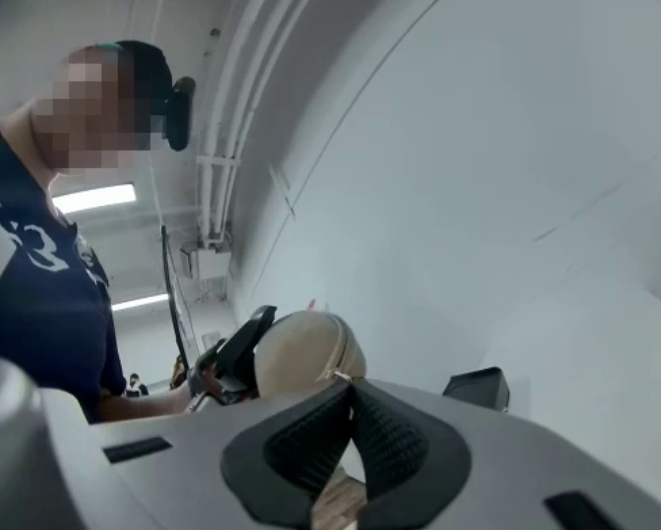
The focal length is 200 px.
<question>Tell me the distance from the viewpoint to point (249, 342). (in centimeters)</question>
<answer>17.2 cm</answer>
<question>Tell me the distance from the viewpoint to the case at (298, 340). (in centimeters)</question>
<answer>13.9 cm</answer>
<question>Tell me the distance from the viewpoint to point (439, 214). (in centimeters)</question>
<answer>73.2 cm</answer>
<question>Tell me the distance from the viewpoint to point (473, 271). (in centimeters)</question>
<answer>65.4 cm</answer>
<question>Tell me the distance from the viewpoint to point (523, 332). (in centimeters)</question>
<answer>51.3 cm</answer>
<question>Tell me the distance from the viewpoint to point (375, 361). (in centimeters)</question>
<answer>115.1 cm</answer>
